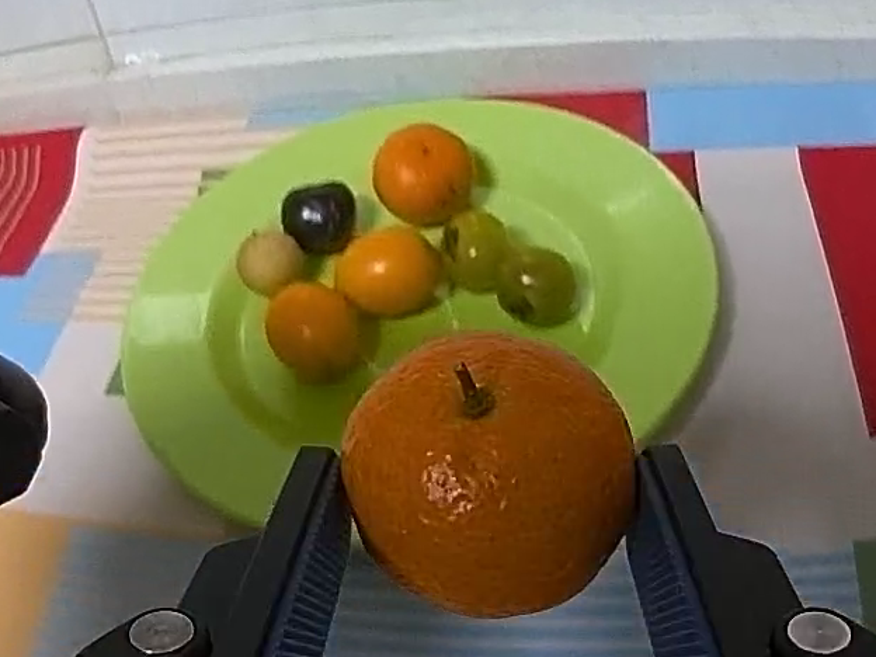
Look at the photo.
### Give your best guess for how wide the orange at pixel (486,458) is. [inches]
1.5

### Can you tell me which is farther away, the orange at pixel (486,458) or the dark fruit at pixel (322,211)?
dark fruit

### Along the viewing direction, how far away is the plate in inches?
13.6

